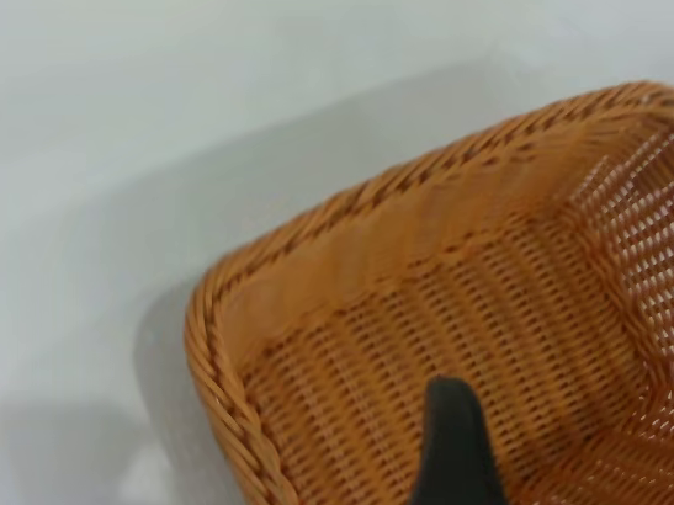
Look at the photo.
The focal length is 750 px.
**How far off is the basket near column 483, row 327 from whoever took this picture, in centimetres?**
Around 41.3 cm.

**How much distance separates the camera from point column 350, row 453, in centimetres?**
It's roughly 37.2 cm from the lens.

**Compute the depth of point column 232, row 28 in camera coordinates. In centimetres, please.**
Close to 42.9 cm.

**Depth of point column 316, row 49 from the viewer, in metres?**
About 0.446 m from the camera.

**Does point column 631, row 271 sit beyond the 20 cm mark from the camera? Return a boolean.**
true

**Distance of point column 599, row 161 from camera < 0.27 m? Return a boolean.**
false

